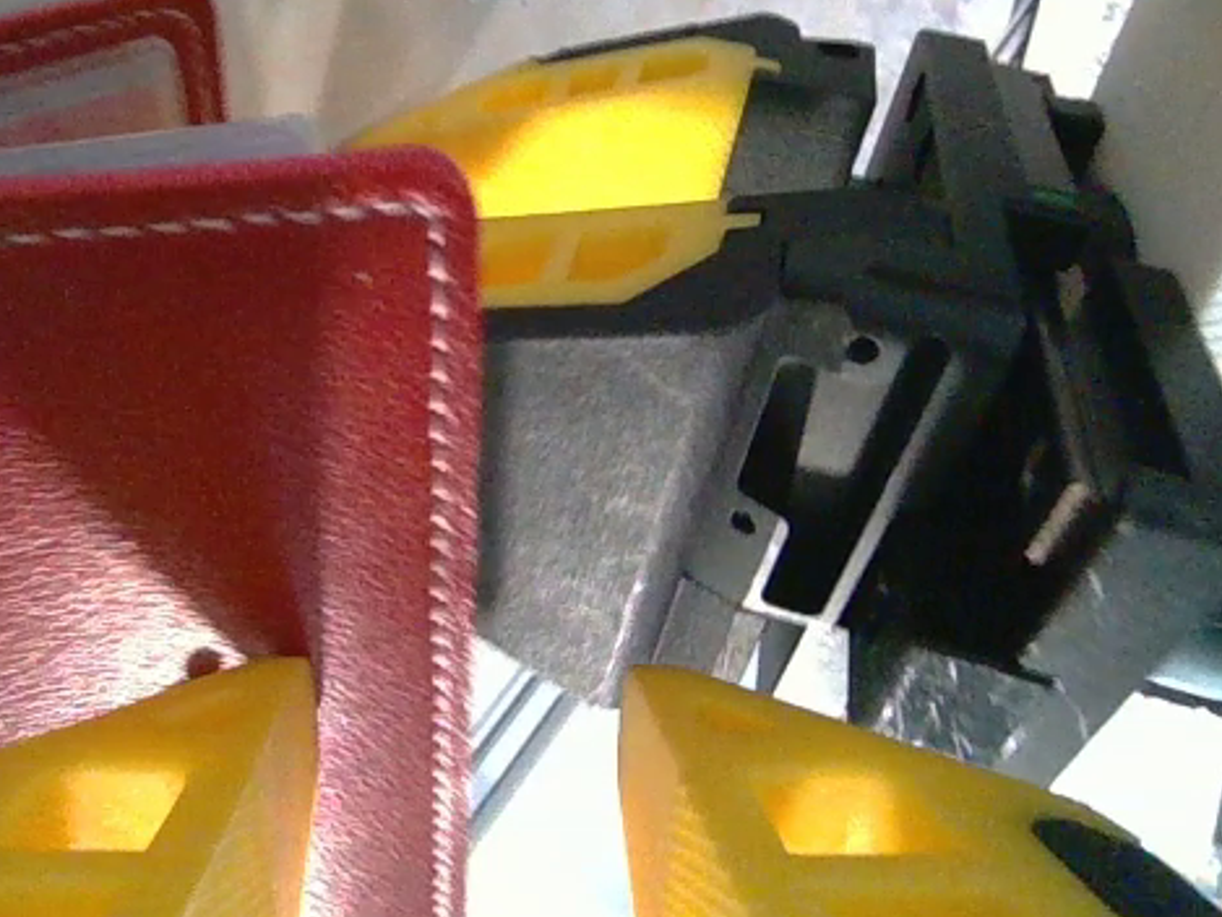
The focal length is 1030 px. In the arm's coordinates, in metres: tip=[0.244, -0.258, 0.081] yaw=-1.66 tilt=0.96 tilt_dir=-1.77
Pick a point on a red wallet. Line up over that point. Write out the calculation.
Red wallet: at (11, 449)
Spot straight below the gripper: (422, 686)
Gap right in the image ≈ -0.017 m
Gap up in the image ≈ 0.026 m
Image right, in the arm's axes = (cos(yaw), sin(yaw)) = (cos(-1.66), sin(-1.66)) = (-0.089, -0.996)
Image up, in the arm's axes = (-sin(yaw), cos(yaw)) = (0.996, -0.089)
Move = gap right × image right + gap up × image up = -0.017 × (-0.089, -0.996) + 0.026 × (0.996, -0.089) = (0.027, 0.015) m
Goal = tip + move = (0.244, -0.258) + (0.027, 0.015) = (0.271, -0.243) m
Length of the move = √(0.027² + 0.015²) = 0.031 m
Lined up before the move (within 0.02 m)? 0.031 ≥ 0.02, so no
